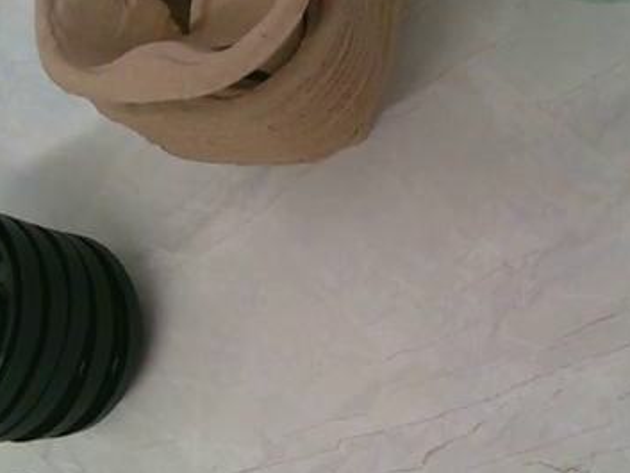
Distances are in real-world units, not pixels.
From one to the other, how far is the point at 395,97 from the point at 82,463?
0.21 m

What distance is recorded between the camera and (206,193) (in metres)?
0.33

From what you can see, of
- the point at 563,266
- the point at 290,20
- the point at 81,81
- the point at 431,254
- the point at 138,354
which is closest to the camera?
the point at 290,20

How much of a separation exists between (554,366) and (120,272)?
184 millimetres

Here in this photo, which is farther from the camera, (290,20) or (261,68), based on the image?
(261,68)

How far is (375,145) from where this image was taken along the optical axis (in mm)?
293

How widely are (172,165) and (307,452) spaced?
0.15 metres

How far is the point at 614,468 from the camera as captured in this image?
228 millimetres

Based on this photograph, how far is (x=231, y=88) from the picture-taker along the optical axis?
0.710 ft

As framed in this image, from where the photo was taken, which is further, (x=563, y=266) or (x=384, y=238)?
(x=384, y=238)

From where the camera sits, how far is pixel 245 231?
12.27 inches

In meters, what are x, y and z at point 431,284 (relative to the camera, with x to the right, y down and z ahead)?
(0.045, 0.019, 0.270)

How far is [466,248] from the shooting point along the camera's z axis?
0.27 m

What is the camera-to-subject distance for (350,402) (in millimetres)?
274

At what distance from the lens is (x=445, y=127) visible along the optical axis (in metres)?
0.28

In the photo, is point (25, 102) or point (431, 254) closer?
point (431, 254)

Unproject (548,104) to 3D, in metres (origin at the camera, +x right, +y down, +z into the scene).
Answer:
(0.090, -0.051, 0.265)

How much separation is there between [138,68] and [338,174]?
0.11 metres

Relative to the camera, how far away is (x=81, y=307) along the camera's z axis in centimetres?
28.2

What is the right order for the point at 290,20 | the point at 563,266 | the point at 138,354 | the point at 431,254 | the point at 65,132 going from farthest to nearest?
1. the point at 65,132
2. the point at 138,354
3. the point at 431,254
4. the point at 563,266
5. the point at 290,20

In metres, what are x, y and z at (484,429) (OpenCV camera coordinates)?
(0.062, 0.070, 0.250)

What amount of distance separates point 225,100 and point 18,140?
0.21 metres

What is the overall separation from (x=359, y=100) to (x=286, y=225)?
0.273 feet
